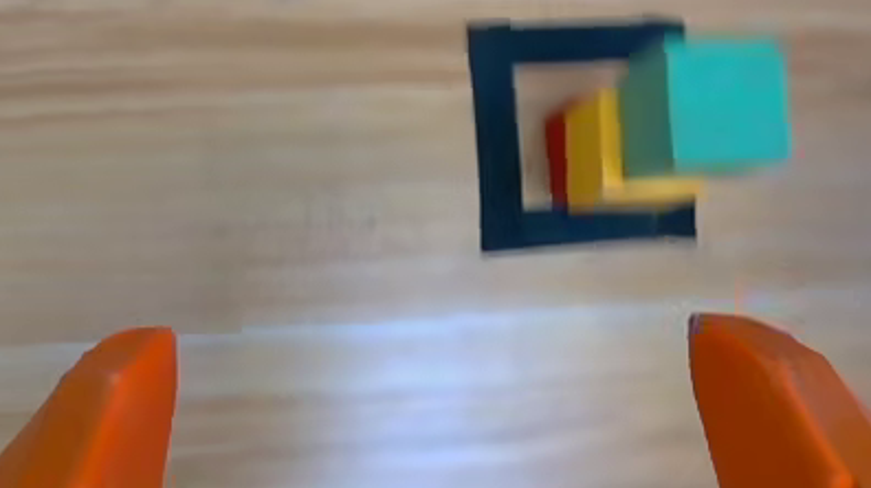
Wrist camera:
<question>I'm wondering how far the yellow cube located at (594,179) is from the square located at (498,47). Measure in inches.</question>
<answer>3.5 inches</answer>
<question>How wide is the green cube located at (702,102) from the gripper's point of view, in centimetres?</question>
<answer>5.4 centimetres</answer>
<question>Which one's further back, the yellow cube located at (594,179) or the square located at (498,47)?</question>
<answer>the square</answer>
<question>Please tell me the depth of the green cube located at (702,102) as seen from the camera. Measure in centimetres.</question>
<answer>27.7 centimetres</answer>
